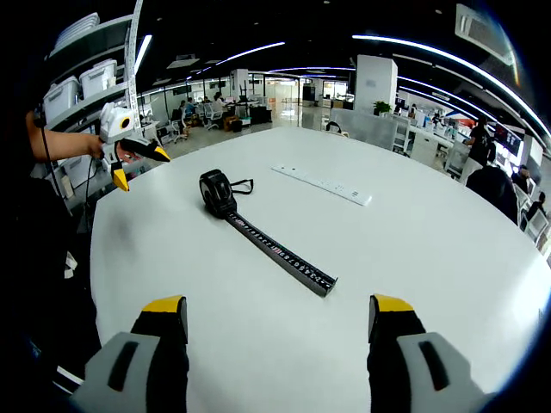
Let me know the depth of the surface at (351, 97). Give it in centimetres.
446.5
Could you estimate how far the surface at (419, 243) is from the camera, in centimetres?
28.6
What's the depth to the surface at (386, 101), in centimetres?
356.1
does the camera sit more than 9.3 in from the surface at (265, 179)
Yes
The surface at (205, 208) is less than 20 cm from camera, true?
No
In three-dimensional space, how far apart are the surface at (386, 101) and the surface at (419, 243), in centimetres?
514.1
